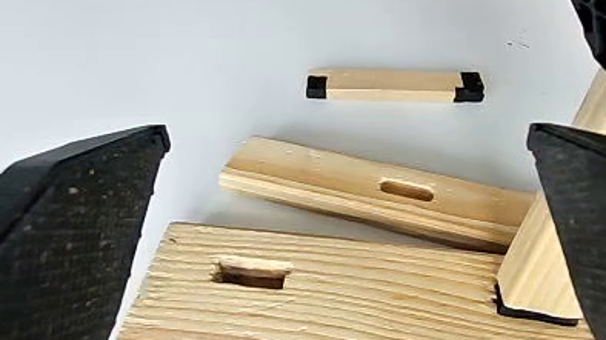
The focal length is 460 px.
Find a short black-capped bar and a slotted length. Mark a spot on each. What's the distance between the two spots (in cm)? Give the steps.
Short black-capped bar: pixel (394, 85), depth ≈ 33.8 cm
Slotted length: pixel (382, 193), depth ≈ 26.7 cm
Gap across the image ≈ 6.7 cm
Depth gap = 33.8 − 26.7 = 7.1 cm
Straight-line distance = √(gap across the image² + depth gap²) = √(6.7² + 7.1²) = 9.8 cm
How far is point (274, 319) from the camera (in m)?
0.208
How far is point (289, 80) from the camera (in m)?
0.357
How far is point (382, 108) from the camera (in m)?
0.336
